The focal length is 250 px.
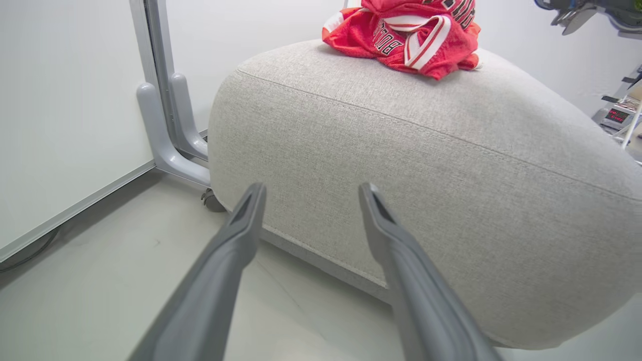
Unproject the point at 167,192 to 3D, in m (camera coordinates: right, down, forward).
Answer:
(-0.351, 0.047, 0.569)

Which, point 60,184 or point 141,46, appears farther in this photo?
point 141,46

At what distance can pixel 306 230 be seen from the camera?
1.125ft

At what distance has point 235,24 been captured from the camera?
2.042 ft

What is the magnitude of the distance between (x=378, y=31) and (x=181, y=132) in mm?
487

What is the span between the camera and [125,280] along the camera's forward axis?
398 mm

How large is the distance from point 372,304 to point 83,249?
0.53 m

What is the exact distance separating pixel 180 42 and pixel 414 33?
18.22 inches

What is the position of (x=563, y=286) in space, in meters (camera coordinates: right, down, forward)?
(0.235, 0.109, 0.222)

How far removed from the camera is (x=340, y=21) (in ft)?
1.12

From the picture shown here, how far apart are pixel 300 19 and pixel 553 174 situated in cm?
94.3

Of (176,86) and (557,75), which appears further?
(557,75)

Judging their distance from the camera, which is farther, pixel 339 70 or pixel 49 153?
pixel 49 153

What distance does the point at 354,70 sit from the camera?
30.0 cm

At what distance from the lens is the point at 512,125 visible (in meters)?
0.24

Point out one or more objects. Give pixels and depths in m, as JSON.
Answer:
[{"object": "grey metal frame leg", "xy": [160, 125], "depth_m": 0.514}, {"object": "clothing", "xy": [400, 34], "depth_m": 0.301}]

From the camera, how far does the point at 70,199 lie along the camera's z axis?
39.8 centimetres

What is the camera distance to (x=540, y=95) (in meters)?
0.31
